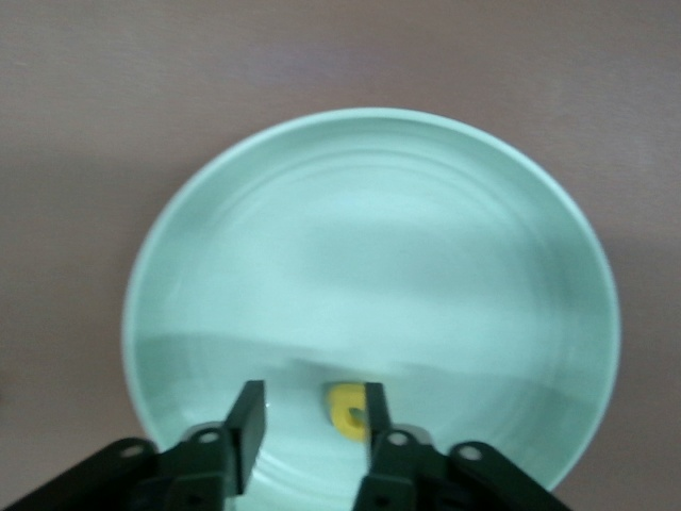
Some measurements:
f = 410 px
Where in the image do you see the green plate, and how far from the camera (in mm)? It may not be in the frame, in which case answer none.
(374,266), 179 mm
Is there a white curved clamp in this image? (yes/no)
No
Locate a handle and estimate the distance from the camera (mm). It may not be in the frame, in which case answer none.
none
